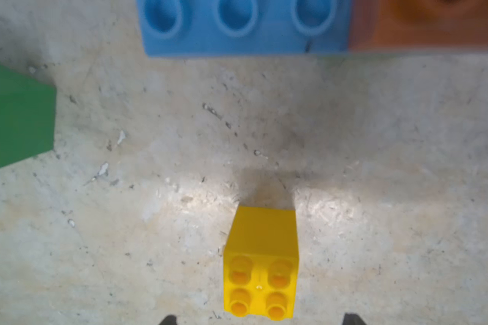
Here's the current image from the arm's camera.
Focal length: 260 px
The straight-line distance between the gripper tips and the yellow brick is 3 centimeters.
